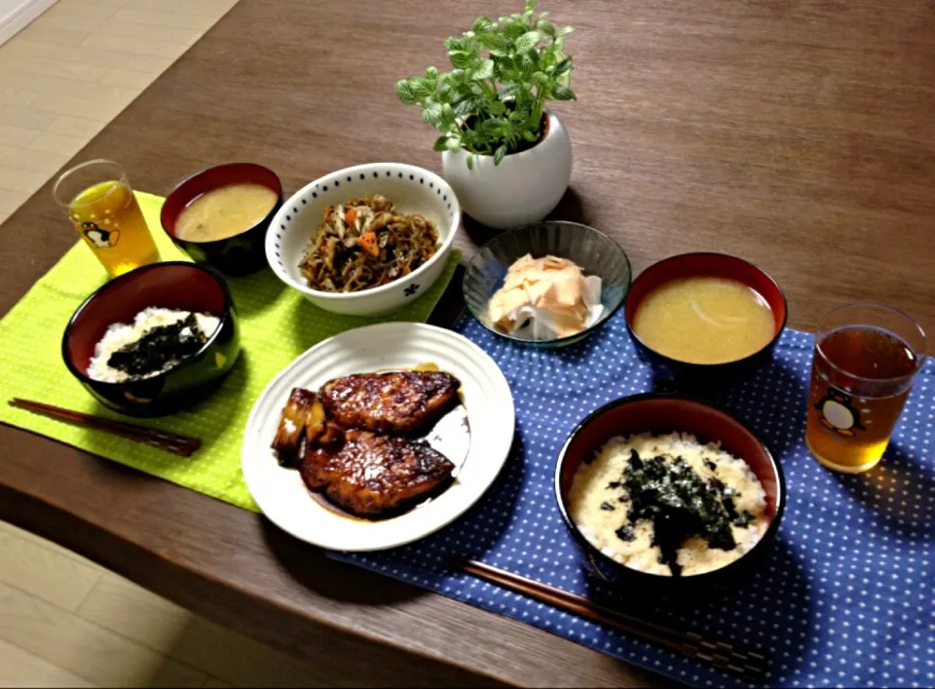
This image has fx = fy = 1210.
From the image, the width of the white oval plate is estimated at 20.2 cm.
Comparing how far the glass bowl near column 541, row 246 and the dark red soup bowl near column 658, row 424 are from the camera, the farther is the glass bowl.
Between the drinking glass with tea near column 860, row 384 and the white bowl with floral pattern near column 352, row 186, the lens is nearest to the drinking glass with tea.
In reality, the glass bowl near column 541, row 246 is 13.2 cm wide.
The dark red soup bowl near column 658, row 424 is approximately 13.7 cm in width.
